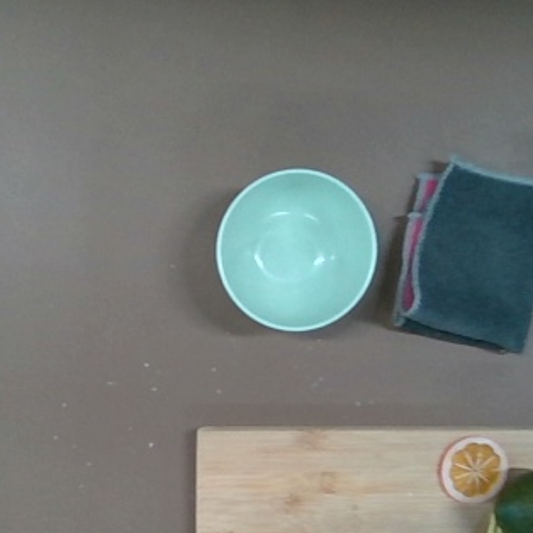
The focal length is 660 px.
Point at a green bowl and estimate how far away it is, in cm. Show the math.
Location: (299, 233)
Endpoints: (297, 168), (297, 330)
Apparent size = 330 - 168 = 162 px
Actual size ≈ 12.1 cm
Distance = focal length × actual size / apparent size = 660 × 12.1 / 162 = 49.3 cm
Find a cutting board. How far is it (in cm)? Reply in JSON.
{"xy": [309, 513], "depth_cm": 55.9}
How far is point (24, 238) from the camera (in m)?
0.543
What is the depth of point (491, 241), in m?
0.529
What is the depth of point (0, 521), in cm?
57.3
